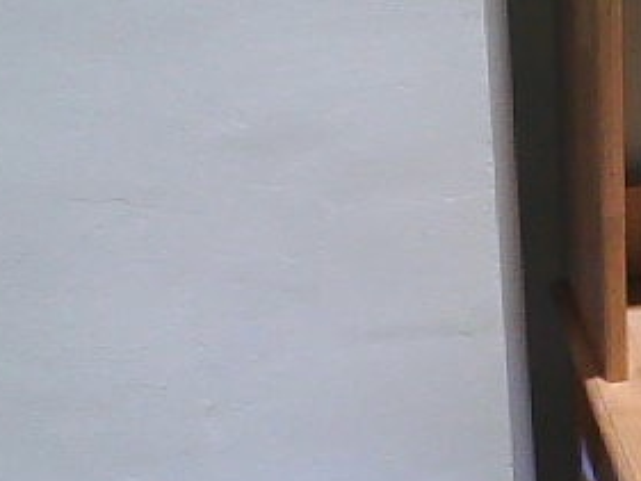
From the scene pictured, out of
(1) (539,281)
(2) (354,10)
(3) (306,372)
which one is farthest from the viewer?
(1) (539,281)

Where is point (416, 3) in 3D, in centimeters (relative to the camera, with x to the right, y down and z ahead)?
(5.8, -14.2, 68.9)

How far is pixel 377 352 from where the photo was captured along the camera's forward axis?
2.465 ft

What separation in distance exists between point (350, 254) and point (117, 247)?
0.149 metres

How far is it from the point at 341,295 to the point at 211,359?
0.324 feet

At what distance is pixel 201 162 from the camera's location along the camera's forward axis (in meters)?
0.731

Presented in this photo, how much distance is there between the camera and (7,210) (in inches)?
29.57

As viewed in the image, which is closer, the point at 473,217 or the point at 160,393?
the point at 473,217

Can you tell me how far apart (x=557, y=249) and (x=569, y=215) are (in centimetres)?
7.5

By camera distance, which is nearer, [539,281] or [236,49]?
[236,49]

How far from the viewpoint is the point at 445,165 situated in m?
0.712

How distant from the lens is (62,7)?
2.339ft

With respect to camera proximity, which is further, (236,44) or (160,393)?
(160,393)

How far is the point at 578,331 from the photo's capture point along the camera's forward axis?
817 millimetres

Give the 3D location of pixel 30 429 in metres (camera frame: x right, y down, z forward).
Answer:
(-0.194, 0.129, 0.791)

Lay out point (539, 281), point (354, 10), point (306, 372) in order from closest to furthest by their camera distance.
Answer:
point (354, 10)
point (306, 372)
point (539, 281)

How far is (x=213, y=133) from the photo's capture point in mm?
725

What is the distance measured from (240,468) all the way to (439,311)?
0.179m

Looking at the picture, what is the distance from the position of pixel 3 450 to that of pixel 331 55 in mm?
350

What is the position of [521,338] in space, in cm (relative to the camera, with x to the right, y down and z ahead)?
(13.4, 6.5, 74.6)

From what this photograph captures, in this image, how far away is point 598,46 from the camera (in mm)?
697

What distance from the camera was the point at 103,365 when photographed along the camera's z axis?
774mm

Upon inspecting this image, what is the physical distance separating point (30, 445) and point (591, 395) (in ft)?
1.250
